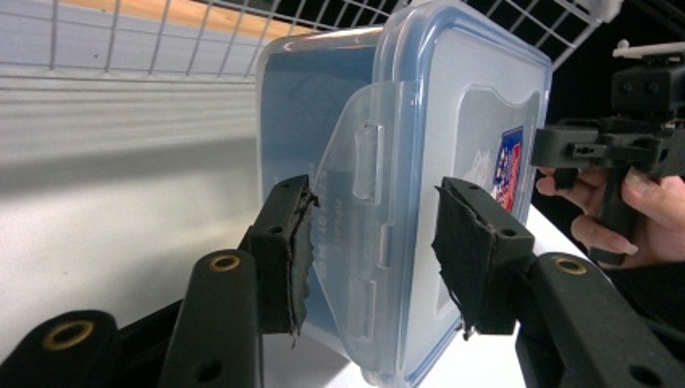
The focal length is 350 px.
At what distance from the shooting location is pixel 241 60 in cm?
30.2

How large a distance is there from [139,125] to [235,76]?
4.16 inches

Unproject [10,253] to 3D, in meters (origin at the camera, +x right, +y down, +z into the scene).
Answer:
(-0.115, 0.020, 0.120)

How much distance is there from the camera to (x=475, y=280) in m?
0.078

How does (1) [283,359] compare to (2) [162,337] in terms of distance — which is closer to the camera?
(2) [162,337]

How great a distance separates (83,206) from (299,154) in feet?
0.320

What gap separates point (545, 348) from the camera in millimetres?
62

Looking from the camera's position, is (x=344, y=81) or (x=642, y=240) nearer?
(x=344, y=81)

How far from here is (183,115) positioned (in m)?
0.213

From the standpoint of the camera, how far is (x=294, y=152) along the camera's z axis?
123mm

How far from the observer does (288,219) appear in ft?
0.265

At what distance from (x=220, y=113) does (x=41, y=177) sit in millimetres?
110

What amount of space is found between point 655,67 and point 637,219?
109 millimetres

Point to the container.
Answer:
[453,104]

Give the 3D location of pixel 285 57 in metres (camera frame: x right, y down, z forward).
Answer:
(-0.019, -0.045, 0.115)

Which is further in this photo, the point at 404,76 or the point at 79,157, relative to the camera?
the point at 79,157

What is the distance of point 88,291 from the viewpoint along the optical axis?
12.5 centimetres

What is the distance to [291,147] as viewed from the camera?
0.405ft
